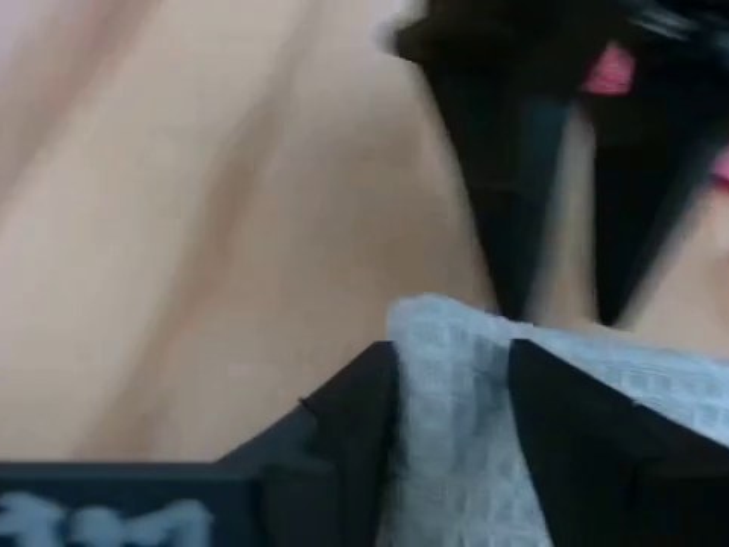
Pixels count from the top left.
how far is the grey cloth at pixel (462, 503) off the gripper centerline, left or right?
Answer:
Right: 0.2 centimeters.
